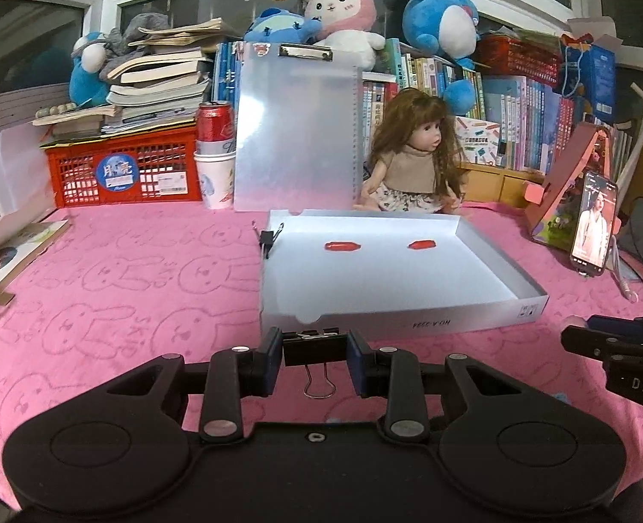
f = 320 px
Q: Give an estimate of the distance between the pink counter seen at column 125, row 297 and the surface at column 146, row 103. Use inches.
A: It's about 14.9 inches.
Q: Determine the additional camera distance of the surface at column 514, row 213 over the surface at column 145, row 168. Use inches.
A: 3.2 inches behind.
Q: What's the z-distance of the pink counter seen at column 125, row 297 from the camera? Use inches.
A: Approximately 11.7 inches.
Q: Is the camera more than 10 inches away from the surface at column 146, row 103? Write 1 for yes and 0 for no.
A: 1
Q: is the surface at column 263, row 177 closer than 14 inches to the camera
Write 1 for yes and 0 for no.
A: 0
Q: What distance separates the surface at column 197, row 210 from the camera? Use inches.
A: The surface at column 197, row 210 sits about 20.7 inches away.
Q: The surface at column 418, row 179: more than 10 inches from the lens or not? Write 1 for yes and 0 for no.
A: 1
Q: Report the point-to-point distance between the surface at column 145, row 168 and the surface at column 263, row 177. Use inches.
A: My estimate is 9.7 inches.
